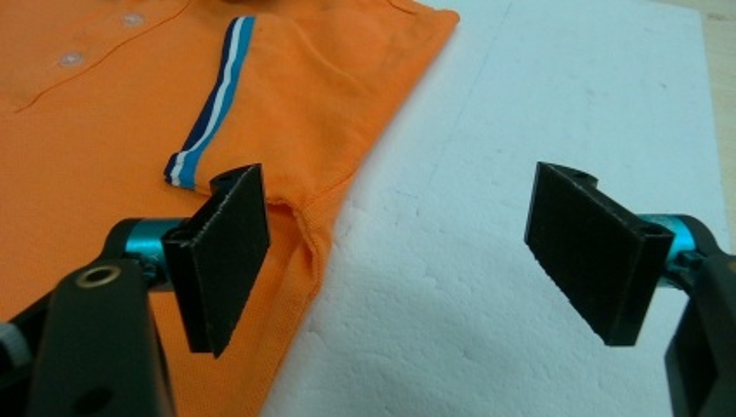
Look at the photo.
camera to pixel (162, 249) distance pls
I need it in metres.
I'd say 0.071 metres.
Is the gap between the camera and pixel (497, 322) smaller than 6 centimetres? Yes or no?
No
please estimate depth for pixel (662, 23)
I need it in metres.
0.259 metres, roughly.
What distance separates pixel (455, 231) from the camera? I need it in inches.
I'd estimate 6.2 inches.
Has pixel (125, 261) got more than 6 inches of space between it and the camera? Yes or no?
No
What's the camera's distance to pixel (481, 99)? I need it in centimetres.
Around 20.9 centimetres.
